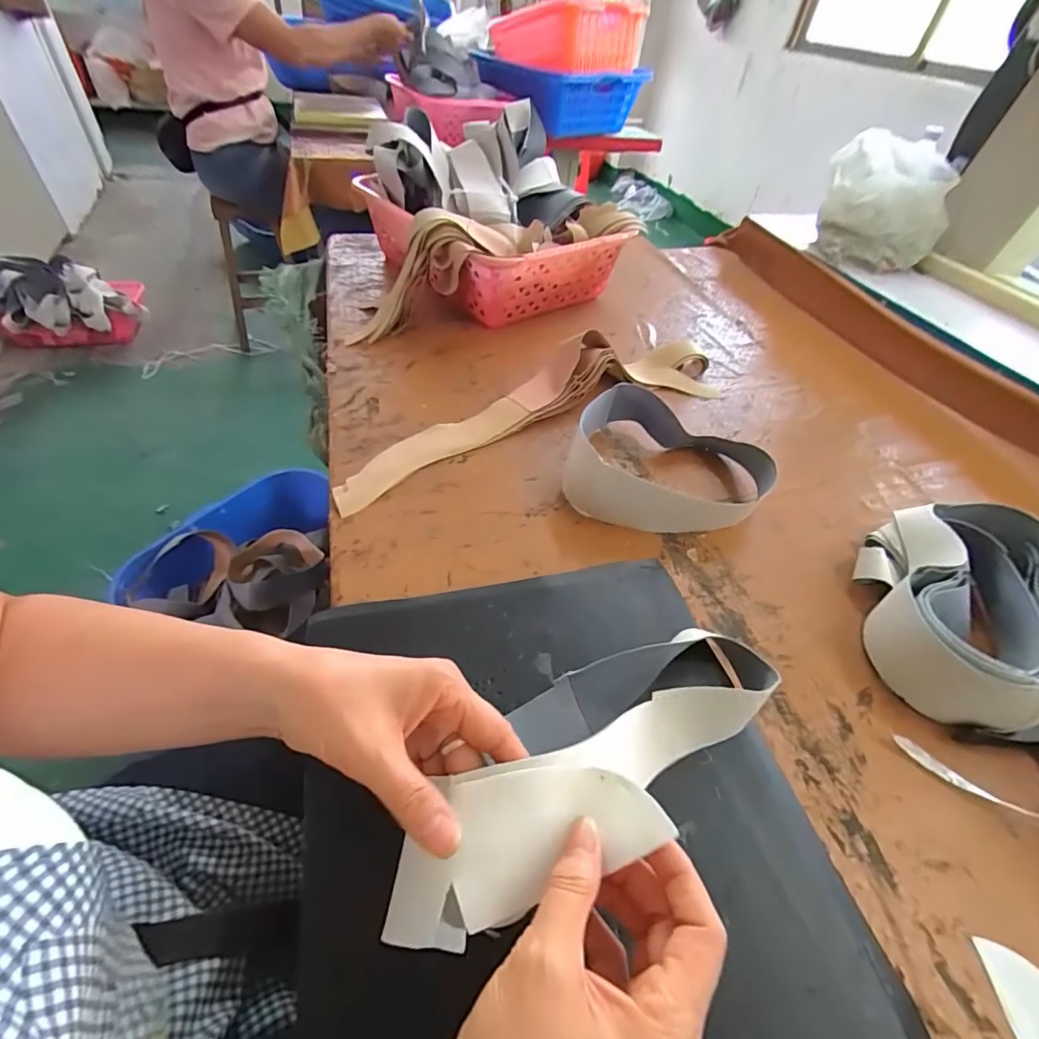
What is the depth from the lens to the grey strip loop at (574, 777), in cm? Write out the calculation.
Opposite edges: (388, 908), (779, 677)
Physical size across the view ≈ 27.3 cm
Size in pixels = sqrt((779 - 388)^2 + (908 - 677)^2) = 454 px
Focal length ≈ 490 px
Distance = focal length * physical size / size in pixels = 490 * 27.3 / 454 = 29.5 cm
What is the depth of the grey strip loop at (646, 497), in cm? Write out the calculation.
Opposite edges: (579, 417), (755, 509)
Physical size across the view ≈ 22.2 cm
Size in pixels = sqrt((755 - 579)^2 + (509 - 417)^2) = 199 px
Distance = focal length * physical size / size in pixels = 490 * 22.2 / 199 = 54.7 cm
